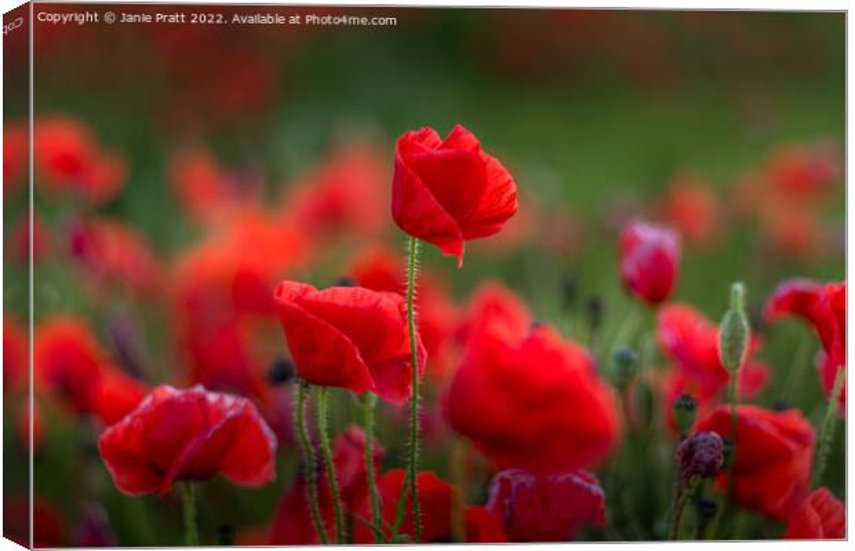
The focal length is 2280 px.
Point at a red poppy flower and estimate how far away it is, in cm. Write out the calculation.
Location: (188, 441)
Opposite edges: (98, 448), (275, 437)
Apparent size = sqrt((275 - 98)**2 + (448 - 437)**2) = 177 px
Actual size ~ 6.5 cm
Depth = focal length * actual size / apparent size = 2280 * 6.5 / 177 = 83.7 cm
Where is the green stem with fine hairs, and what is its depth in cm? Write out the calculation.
Location: (413, 407)
Opposite edges: (413, 238), (415, 542)
Apparent size = sqrt((415 - 413)**2 + (542 - 238)**2) = 304 px
Actual size ~ 11.2 cm
Depth = focal length * actual size / apparent size = 2280 * 11.2 / 304 = 84.0 cm
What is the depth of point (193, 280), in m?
1.099
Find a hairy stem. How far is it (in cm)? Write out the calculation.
Location: (309, 460)
Opposite edges: (301, 379), (323, 543)
Apparent size = sqrt((323 - 301)**2 + (543 - 379)**2) = 165 px
Actual size ~ 6.1 cm
Depth = focal length * actual size / apparent size = 2280 * 6.1 / 165 = 84.3 cm
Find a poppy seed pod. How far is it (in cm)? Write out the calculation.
Location: (734, 331)
Opposite edges: (731, 371), (738, 283)
Apparent size = sqrt((738 - 731)**2 + (371 - 283)**2) = 88 px
Actual size ~ 3.4 cm
Depth = focal length * actual size / apparent size = 2280 * 3.4 / 88 = 88.1 cm
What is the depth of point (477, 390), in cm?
83.3
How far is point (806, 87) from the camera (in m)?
1.050
